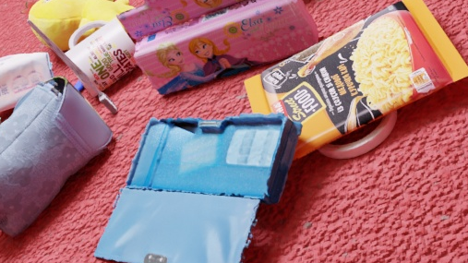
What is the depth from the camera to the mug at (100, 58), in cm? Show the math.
Edge pixels: (80, 26), (119, 79)
Real size parallel to the image plane ~ 9.2 cm
Size in the image = sqrt((119 - 80)**2 + (79 - 26)**2) = 66 px
Focal length ~ 850 px
Distance = focal length * real size / size in the image = 850 * 9.2 / 66 = 118.5 cm
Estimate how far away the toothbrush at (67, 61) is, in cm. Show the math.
Edge pixels: (27, 22), (117, 112)
Real size parallel to the image plane ~ 16.4 cm
Size in the image = sqrt((117 - 27)**2 + (112 - 22)**2) = 127 px
Distance = focal length * real size / size in the image = 850 * 16.4 / 127 = 109.8 cm
